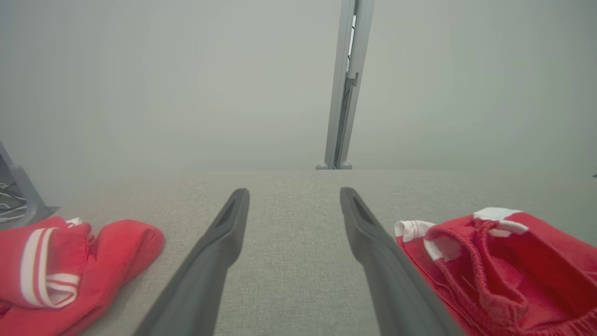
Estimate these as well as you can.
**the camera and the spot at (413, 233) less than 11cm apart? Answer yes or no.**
no

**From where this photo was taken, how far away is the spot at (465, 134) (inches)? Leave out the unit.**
27.4

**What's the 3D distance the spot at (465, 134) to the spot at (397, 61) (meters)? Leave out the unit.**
0.326

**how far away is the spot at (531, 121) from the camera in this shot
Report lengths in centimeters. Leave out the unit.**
67.8

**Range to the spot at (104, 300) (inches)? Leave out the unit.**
6.5

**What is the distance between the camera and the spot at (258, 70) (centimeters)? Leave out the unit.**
57.0

